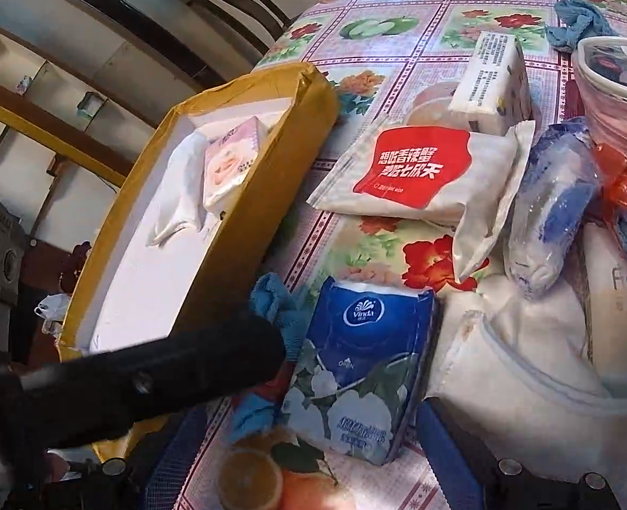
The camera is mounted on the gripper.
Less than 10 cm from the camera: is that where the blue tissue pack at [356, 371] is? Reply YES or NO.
NO
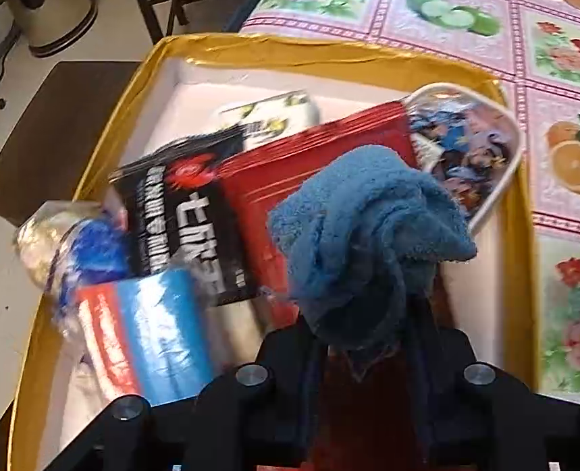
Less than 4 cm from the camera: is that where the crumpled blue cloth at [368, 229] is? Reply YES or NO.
NO
